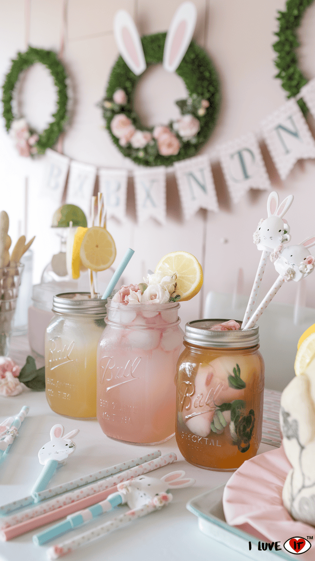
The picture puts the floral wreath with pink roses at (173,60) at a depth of 156.5 centimetres.
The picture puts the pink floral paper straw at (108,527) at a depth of 50.1 centimetres.
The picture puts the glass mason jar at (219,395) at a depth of 57.7 centimetres.
